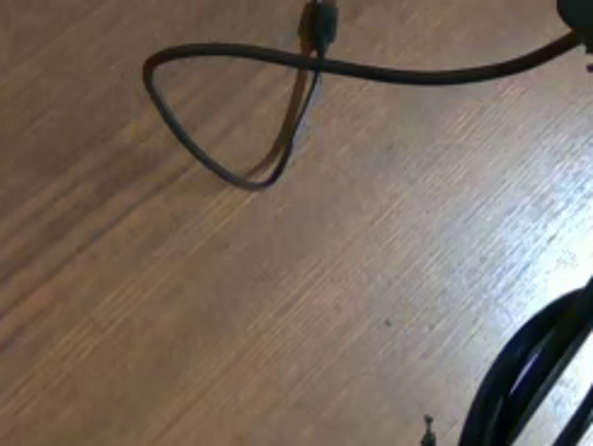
Prompt: Compute the depth of the point at [294, 185] in camera coordinates. Report lengths in mm.
Response: That's 356 millimetres.

Prompt: Estimate the distance from the camera to the point at [248, 444]. Report lengths in mm.
Response: It's roughly 350 millimetres from the lens.

Prompt: What's the camera depth reading for the point at [156, 18]? Report lengths in mm.
Response: Somewhere near 345 millimetres.

